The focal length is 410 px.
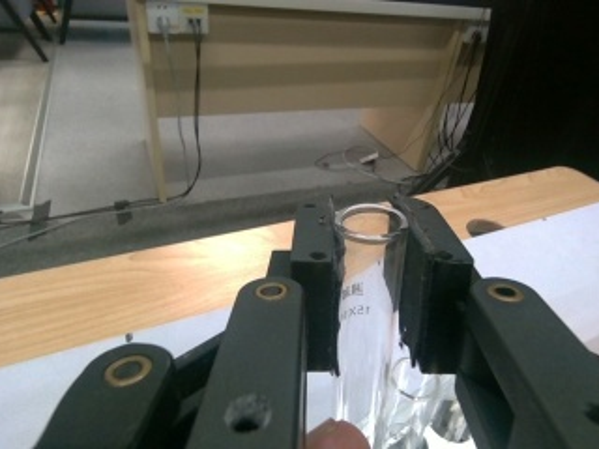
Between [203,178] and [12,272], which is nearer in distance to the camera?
[12,272]

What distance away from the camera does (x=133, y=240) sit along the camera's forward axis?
1370 millimetres

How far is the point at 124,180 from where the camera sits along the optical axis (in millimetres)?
1670

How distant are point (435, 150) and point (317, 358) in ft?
6.228

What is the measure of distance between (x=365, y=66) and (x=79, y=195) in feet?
3.873

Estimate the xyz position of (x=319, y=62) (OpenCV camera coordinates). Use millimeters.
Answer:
(73, -583, 1459)

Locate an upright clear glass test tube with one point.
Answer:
[373, 221]

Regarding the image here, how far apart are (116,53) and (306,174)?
217.7cm

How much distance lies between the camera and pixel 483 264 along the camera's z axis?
0.340 m

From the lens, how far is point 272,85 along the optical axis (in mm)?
1450

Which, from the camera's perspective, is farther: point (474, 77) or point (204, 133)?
point (204, 133)

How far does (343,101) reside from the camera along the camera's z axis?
159.4cm

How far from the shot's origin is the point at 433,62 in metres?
1.615

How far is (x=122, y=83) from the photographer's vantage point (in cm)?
259.1

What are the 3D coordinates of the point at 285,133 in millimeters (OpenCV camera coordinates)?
(-71, -479, 2155)

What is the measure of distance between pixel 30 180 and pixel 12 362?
161.8 cm

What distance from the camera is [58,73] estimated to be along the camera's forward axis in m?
2.606

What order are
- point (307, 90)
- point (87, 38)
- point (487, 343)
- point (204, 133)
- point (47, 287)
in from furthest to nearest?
point (87, 38), point (204, 133), point (307, 90), point (47, 287), point (487, 343)
